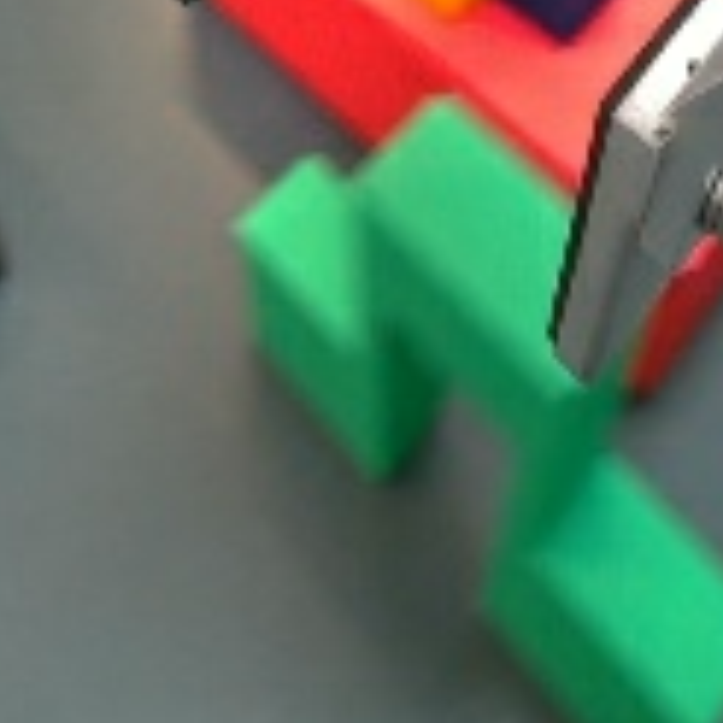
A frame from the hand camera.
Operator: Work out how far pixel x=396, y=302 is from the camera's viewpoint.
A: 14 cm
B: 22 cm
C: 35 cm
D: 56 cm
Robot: B
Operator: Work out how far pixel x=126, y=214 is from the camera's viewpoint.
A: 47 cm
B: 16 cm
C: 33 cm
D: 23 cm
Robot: C
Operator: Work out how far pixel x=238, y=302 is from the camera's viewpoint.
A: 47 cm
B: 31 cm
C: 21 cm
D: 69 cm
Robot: B
